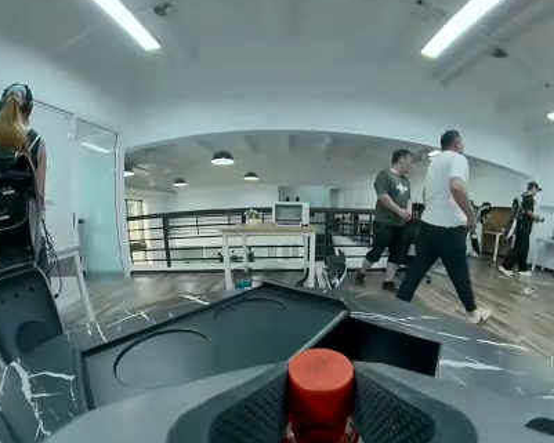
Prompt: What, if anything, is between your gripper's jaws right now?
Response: A red object with a rounded top, which looks like a bottle or its cap, is between the jaws.

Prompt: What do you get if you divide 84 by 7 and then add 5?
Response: 17

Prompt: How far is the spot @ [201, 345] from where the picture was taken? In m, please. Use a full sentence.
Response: The image puts the spot @ [201, 345] at a depth of 0.16 m.

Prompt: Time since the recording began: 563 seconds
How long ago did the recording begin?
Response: The recording began 563 seconds ago.

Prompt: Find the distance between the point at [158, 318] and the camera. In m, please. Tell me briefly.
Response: The depth of the point at [158, 318] is 0.35 m.

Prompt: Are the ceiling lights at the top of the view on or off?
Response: The long ceiling lights are on.

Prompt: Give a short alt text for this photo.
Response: Wrist view of a bright workspace with people walking by

